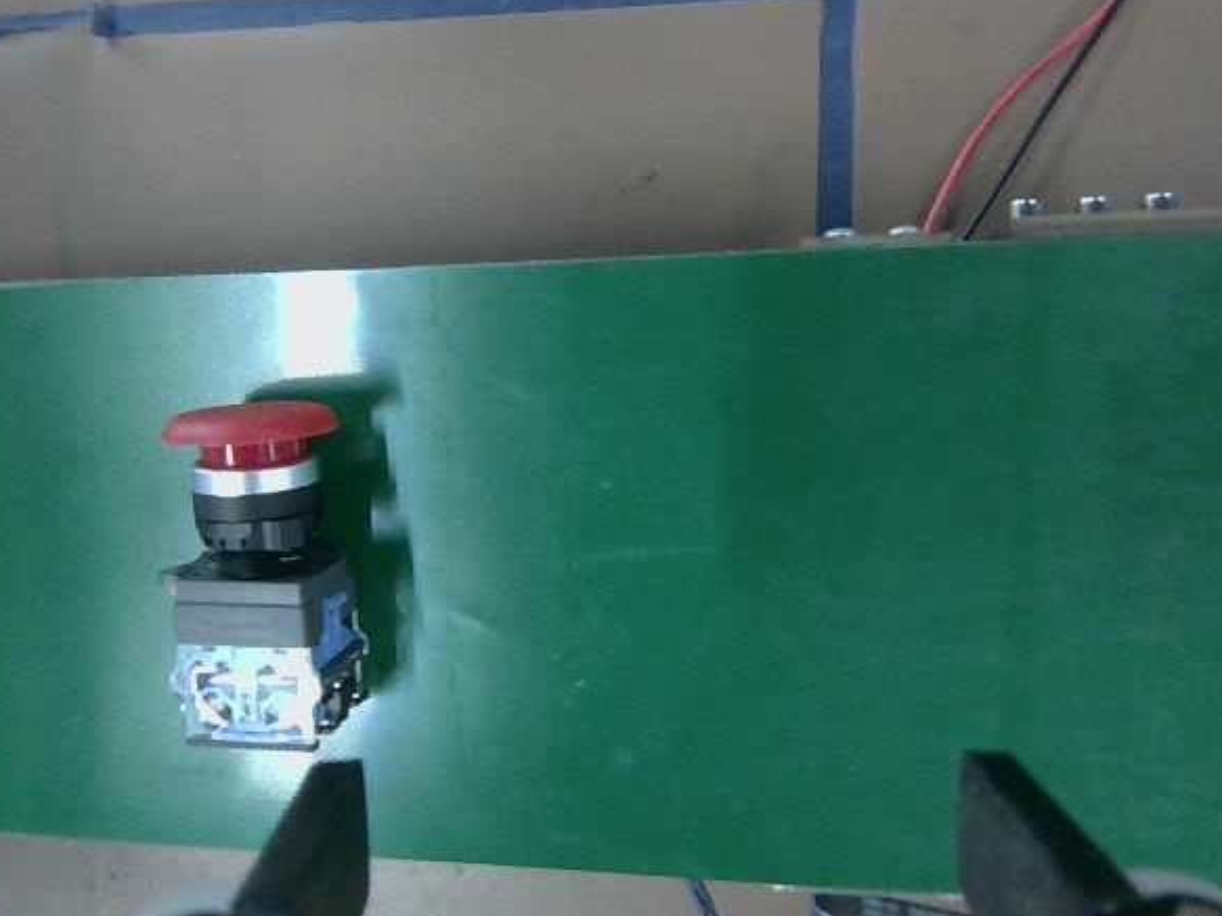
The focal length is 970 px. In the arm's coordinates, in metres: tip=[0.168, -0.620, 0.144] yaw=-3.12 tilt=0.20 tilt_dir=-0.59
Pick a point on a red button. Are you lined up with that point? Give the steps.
Red button: pixel (242, 437)
Where the gripper would land: (686, 668)
Gap right in the image ≈ -0.099 m
Gap up in the image ≈ 0.058 m
Image right, in the arm's axes = (cos(yaw), sin(yaw)) = (cos(-3.12), sin(-3.12)) = (-1.000, -0.022)
Image up, in the arm's axes = (-sin(yaw), cos(yaw)) = (0.022, -1.000)
Move = gap right * image right + gap up * image up = -0.099 * (-1.000, -0.022) + 0.058 * (0.022, -1.000) = (0.100, -0.056) m
New position = tip + move = (0.168, -0.620) + (0.100, -0.056) = (0.268, -0.676) m
Length of the move = sqrt(0.100^2 + (-0.056)^2) = 0.115 m
Lined up (within 0.02 m)? 0.115 >= 0.02, so no
